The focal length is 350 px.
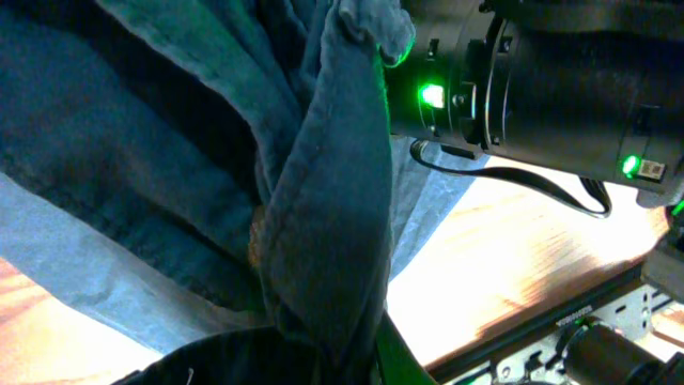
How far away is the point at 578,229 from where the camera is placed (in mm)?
356

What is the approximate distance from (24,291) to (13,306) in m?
0.011

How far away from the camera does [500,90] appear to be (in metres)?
0.099

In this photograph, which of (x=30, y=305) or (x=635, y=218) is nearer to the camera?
(x=30, y=305)

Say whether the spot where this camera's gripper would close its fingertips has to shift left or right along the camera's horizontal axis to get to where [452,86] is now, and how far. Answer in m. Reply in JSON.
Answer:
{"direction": "right", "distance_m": 0.035}

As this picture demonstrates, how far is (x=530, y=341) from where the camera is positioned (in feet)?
1.126

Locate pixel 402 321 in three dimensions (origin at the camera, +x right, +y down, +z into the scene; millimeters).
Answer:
(52, 115, 312)

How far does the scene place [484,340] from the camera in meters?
0.351

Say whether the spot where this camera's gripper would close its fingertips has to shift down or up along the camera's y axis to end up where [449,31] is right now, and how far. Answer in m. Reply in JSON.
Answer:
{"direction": "up", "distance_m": 0.083}

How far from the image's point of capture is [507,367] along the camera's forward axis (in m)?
0.337

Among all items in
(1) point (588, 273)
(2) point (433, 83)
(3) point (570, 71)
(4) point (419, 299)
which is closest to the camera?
(3) point (570, 71)

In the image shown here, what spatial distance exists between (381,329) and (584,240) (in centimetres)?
38.2

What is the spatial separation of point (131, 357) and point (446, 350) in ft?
0.886

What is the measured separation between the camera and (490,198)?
31.1 centimetres

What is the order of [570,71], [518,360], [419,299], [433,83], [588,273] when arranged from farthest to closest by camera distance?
[588,273] → [518,360] → [419,299] → [433,83] → [570,71]

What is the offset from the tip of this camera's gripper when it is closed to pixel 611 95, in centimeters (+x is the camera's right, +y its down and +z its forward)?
(6.5, -5.7, -1.2)

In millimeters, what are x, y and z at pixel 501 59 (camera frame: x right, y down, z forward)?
(43, -37, 95)

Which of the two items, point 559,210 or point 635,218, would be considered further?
point 635,218

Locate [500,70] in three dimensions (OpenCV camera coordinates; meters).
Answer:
(0.044, -0.034, 0.096)

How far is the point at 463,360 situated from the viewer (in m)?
0.340

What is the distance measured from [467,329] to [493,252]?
0.081 m

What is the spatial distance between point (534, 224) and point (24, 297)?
40.5 cm

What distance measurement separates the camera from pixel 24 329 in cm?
21.7

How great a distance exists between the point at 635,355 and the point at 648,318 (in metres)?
0.114

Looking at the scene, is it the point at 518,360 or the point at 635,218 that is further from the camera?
the point at 635,218

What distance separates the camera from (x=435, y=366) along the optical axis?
339 millimetres

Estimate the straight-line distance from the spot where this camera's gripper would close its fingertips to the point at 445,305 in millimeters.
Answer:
258
